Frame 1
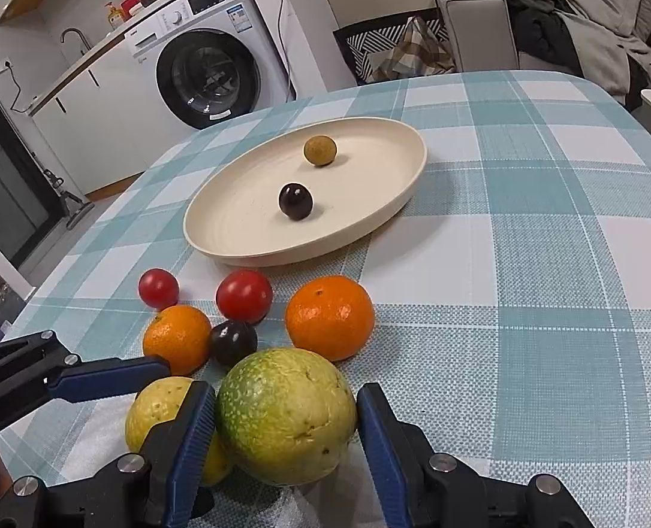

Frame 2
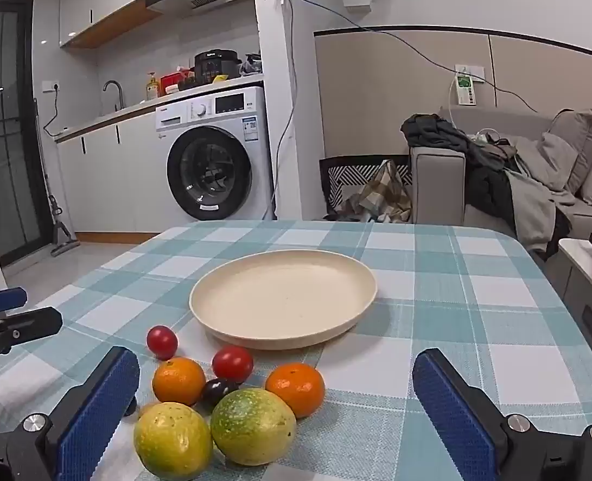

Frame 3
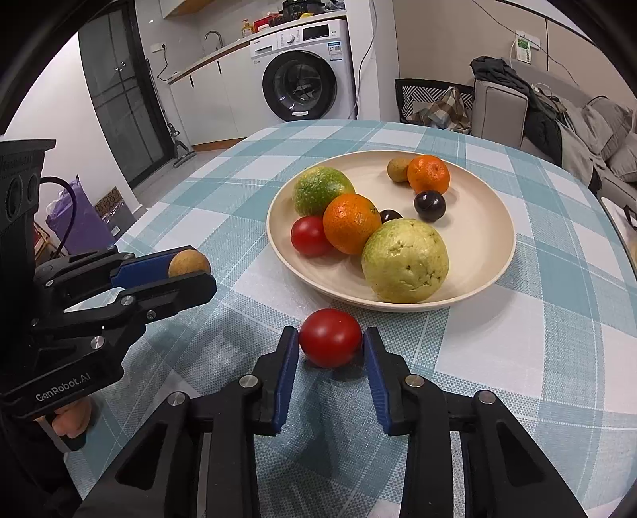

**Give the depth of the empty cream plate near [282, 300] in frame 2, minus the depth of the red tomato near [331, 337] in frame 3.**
251 millimeters

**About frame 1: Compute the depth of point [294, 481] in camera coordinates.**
98 millimeters

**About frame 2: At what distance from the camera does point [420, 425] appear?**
188 millimeters

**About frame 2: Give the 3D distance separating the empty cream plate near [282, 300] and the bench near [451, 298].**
190 millimeters

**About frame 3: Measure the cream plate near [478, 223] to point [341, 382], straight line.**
169 millimeters

